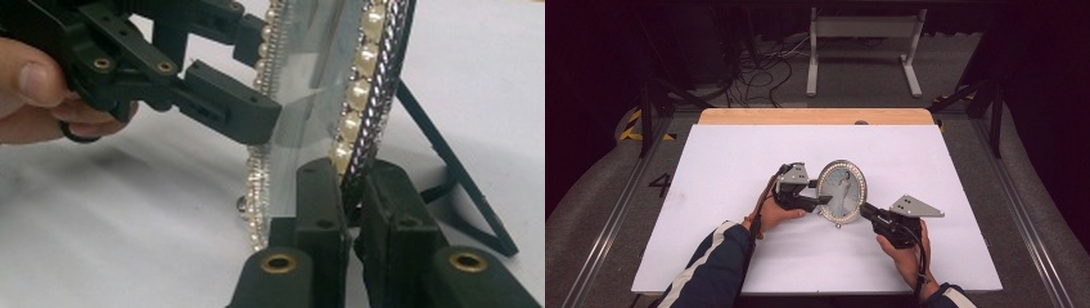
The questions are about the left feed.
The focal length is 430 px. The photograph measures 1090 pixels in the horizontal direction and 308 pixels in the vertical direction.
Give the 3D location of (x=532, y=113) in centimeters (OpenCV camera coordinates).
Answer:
(16.1, -2.5, 25.2)

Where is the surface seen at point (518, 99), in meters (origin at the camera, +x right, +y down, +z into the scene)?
(0.159, -0.035, 0.264)

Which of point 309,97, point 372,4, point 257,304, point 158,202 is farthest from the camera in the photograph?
point 158,202

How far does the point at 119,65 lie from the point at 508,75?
250mm

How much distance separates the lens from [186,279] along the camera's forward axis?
20.7 centimetres

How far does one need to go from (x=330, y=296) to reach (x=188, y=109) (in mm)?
123

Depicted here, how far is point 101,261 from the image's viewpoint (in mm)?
225

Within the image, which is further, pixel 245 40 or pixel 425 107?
pixel 425 107

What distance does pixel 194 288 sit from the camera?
0.661 feet

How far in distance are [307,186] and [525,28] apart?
0.327 metres

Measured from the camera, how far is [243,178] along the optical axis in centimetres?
25.4

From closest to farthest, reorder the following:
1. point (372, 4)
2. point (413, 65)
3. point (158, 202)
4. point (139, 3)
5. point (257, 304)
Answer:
point (257, 304) → point (372, 4) → point (139, 3) → point (158, 202) → point (413, 65)

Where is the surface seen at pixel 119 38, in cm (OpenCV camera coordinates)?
(-6.0, -4.5, 17.6)

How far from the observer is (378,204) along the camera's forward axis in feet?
0.278

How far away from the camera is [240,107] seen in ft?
0.571

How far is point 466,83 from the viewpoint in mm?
286

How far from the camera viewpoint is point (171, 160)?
11.01 inches

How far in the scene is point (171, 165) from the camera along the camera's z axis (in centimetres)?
27.6

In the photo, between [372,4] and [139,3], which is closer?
[372,4]

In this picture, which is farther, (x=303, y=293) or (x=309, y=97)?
(x=309, y=97)

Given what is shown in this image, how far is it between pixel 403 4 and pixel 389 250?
0.054 m

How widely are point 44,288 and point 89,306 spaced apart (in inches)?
1.19

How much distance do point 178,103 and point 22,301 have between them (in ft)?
0.419
